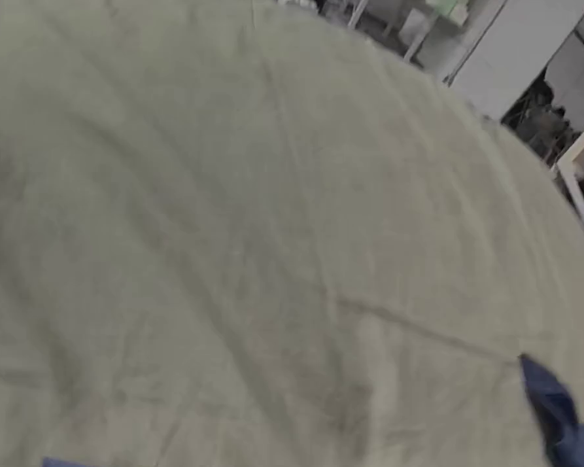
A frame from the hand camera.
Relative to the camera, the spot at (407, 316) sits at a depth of seven inches.
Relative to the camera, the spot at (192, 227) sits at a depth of six inches.
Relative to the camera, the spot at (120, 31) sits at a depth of eleven inches.
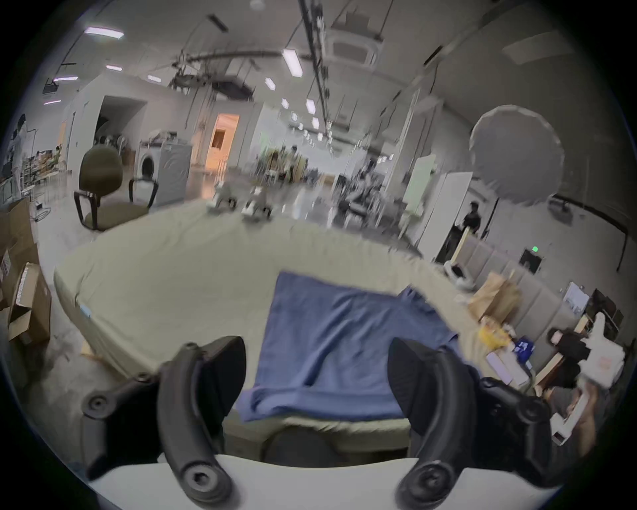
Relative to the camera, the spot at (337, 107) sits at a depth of two hundred thirty-seven inches.
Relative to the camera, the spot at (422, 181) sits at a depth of one hundred forty-six inches.
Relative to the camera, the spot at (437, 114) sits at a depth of one hundred seventy-two inches.
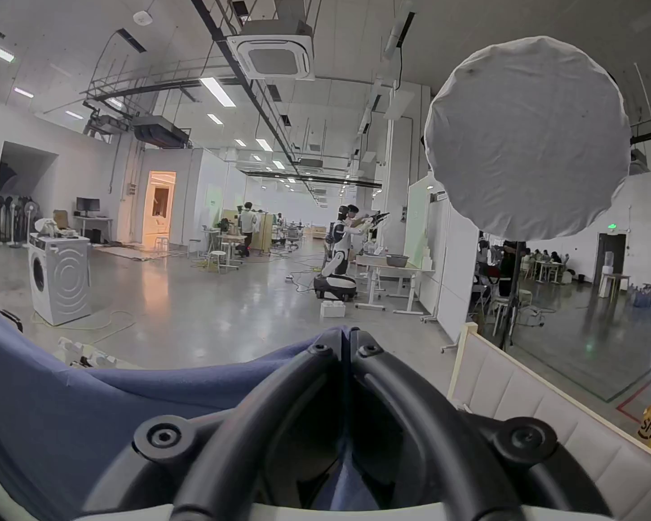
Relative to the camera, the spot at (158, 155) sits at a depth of two hundred thirty-nine inches.
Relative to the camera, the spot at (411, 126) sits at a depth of two hundred fifteen inches.
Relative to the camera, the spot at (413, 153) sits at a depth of two hundred twenty-one inches.
